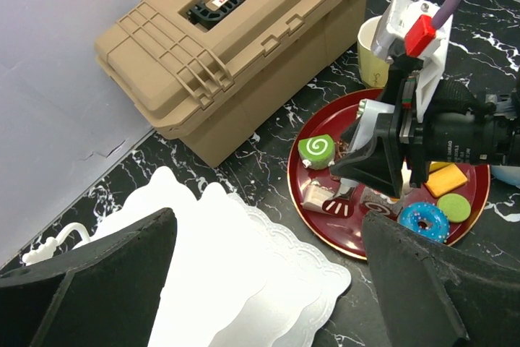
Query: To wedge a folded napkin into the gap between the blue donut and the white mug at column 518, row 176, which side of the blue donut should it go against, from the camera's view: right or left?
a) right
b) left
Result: a
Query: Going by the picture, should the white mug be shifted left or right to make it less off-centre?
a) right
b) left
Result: b
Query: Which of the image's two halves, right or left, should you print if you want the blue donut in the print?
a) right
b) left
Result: a
